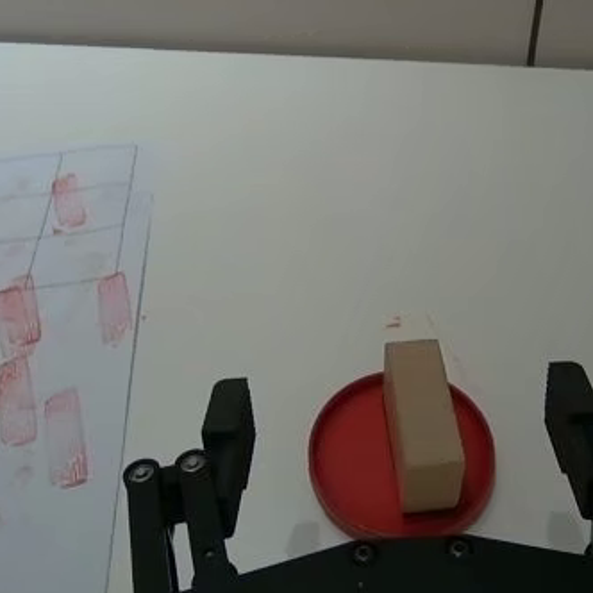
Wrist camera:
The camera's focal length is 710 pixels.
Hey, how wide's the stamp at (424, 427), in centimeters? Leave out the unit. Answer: 2.1
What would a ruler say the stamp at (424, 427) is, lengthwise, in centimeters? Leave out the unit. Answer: 5.4
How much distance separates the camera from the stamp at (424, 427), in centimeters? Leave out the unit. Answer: 21.7
